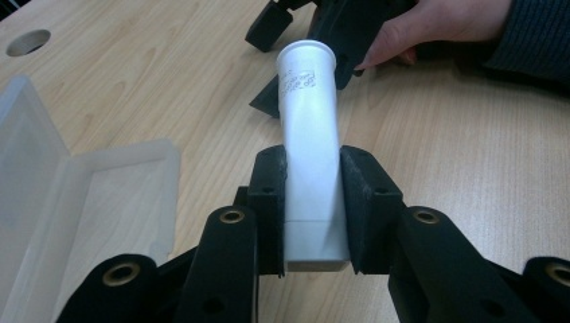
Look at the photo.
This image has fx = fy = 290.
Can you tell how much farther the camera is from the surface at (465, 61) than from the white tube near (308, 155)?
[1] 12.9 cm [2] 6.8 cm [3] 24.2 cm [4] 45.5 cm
1
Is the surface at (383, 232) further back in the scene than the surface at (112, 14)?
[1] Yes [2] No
2
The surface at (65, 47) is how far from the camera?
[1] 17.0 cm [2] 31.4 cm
2
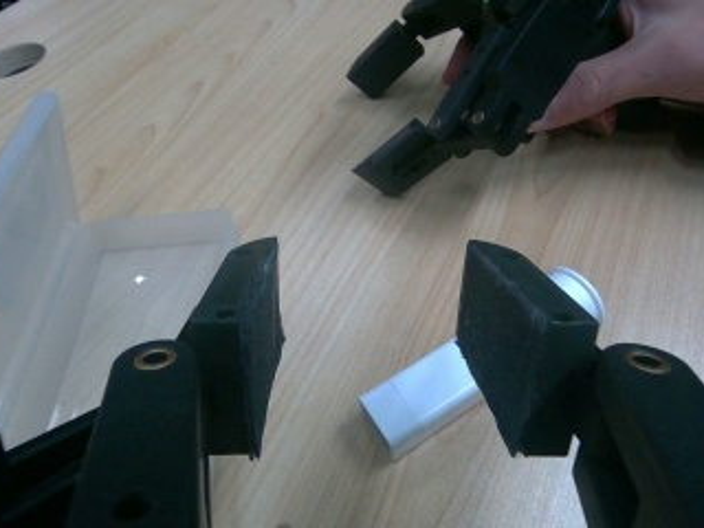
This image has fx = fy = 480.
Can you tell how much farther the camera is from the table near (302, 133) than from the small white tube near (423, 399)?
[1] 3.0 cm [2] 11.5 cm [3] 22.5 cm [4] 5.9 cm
2
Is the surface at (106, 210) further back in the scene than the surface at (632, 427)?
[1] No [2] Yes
2
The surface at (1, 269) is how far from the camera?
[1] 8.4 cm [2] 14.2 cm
2
